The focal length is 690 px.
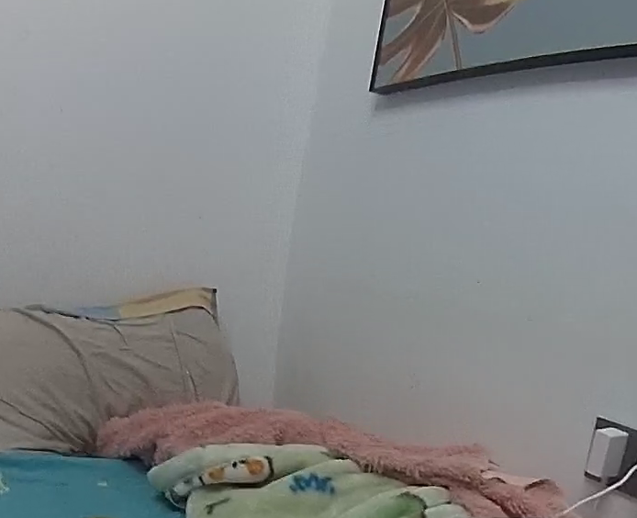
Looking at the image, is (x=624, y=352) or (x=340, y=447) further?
(x=340, y=447)

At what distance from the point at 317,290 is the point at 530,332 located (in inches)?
26.06

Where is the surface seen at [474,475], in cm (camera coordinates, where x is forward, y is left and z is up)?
(79.9, -19.0, -26.5)

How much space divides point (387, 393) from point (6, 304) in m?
0.853

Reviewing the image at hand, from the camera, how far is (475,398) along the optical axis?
1092 mm

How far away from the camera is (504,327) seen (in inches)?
41.54

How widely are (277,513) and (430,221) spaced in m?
0.605

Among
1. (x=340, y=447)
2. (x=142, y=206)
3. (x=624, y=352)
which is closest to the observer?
(x=624, y=352)

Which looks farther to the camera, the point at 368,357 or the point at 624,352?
the point at 368,357

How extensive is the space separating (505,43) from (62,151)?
37.41 inches

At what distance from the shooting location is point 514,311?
1038 millimetres

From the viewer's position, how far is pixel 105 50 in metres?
1.492

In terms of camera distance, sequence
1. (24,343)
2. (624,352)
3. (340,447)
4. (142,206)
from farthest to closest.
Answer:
(142,206) → (24,343) → (340,447) → (624,352)

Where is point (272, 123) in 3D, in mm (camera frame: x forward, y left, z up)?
(1696, 122, 341)

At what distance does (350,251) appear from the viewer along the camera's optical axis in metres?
1.482

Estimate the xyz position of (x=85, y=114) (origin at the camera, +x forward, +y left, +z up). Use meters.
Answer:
(1.484, 0.532, 0.348)

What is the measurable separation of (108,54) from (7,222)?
43.2 centimetres

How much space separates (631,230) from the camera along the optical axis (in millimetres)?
866

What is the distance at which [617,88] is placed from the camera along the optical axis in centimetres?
91.4

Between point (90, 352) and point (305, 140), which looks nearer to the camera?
point (90, 352)

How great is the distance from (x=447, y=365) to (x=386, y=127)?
20.98 inches

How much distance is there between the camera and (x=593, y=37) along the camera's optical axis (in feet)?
3.047

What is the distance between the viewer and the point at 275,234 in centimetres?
172.1
